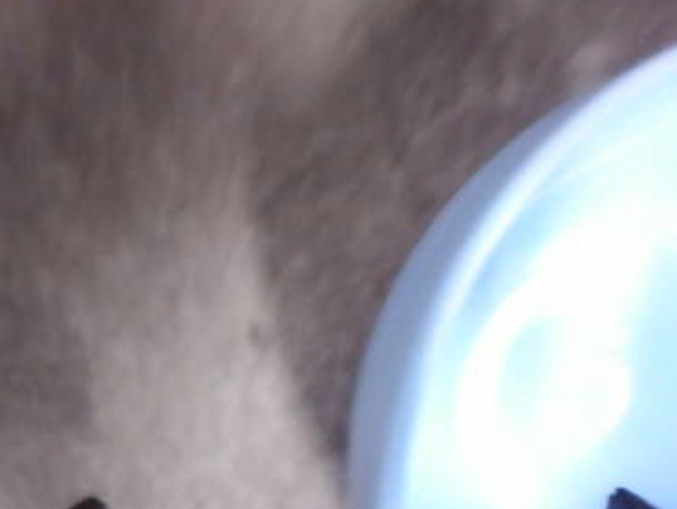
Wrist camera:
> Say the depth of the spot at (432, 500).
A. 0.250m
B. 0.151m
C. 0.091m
B.
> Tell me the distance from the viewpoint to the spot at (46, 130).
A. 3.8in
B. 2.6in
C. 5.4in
C.
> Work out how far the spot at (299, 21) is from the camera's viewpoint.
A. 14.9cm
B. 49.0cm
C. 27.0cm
A.
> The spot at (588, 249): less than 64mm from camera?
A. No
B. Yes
A.
